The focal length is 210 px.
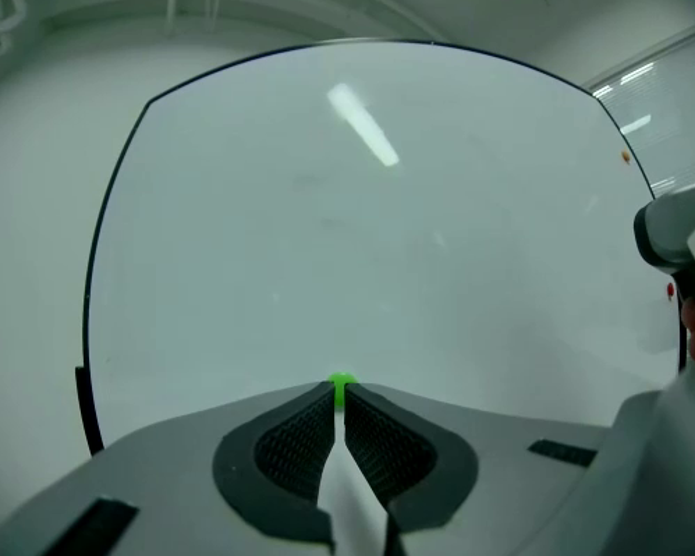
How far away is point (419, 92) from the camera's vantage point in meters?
0.235

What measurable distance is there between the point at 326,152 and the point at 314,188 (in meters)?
0.051

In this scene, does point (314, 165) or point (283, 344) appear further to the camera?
point (314, 165)

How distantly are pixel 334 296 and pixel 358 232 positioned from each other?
65 mm

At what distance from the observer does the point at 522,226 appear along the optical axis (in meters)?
0.193

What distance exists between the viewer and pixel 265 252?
7.70 inches

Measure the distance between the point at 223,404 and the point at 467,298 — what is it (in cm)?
25.6

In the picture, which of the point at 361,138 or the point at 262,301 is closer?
the point at 262,301

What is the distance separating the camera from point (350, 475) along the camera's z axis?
0.154m

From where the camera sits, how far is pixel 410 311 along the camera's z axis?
0.181 meters

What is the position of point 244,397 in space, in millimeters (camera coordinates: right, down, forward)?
(-97, 114, 170)

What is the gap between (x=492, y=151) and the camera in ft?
0.699

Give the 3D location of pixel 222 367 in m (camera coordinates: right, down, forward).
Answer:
(-0.121, 0.087, 0.175)

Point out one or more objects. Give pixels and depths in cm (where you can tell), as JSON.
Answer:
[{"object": "whiteboard", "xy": [376, 233], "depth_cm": 19.6}, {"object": "small green magnet", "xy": [339, 388]}]

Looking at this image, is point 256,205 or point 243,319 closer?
point 243,319

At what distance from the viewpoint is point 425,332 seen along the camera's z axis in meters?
0.178

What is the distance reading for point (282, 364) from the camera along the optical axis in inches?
6.90

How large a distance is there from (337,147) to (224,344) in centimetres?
24.3
